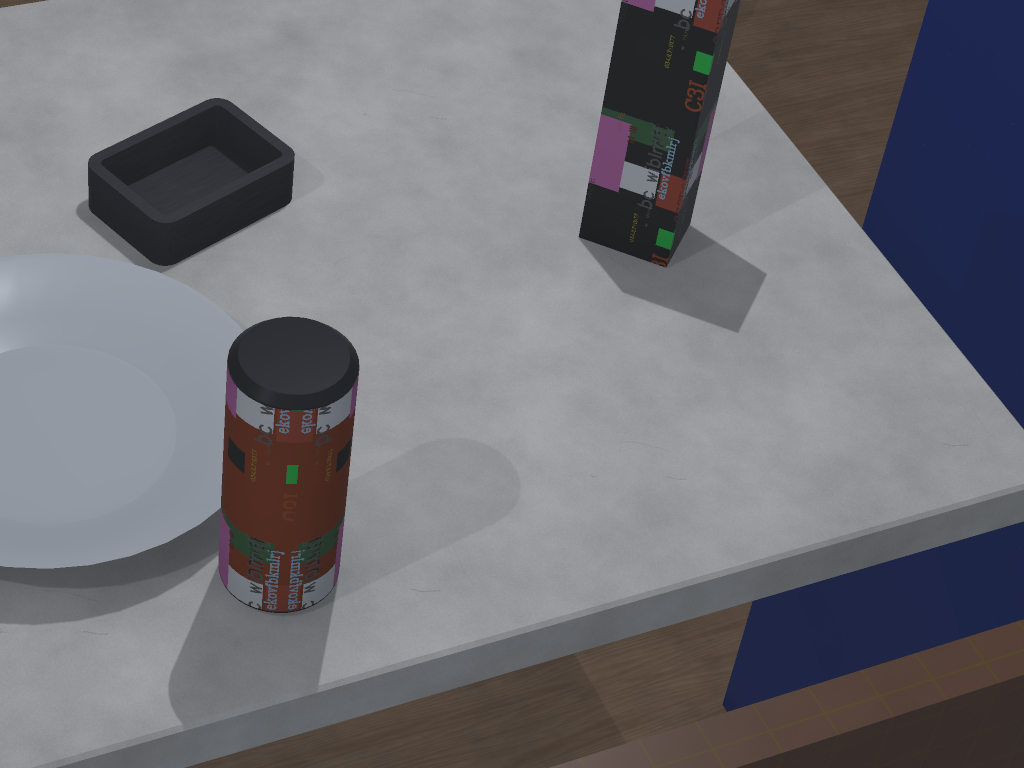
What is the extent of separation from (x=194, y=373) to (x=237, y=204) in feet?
0.380

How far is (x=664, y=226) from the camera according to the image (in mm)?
1187

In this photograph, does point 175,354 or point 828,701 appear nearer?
point 828,701

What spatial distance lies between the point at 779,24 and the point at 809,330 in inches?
74.33

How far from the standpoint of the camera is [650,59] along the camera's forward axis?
3.689 ft

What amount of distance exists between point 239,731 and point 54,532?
124 mm

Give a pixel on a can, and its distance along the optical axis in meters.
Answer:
[286,462], 0.941 meters

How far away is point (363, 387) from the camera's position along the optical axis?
111.7cm

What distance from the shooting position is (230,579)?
1.006 m

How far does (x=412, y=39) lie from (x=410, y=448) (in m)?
0.320

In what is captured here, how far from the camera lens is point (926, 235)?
1710 mm

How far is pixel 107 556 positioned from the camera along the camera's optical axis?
993 mm

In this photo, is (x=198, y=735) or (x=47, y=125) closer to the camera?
(x=198, y=735)

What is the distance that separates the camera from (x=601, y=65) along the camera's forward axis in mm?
1323

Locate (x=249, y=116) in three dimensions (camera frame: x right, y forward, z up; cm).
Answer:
(-13.6, 120.8, 13.9)

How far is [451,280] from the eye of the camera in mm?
1179

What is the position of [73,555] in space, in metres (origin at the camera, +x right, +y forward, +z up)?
(-0.187, 0.996, -0.073)

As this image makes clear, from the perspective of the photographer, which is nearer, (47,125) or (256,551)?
(256,551)
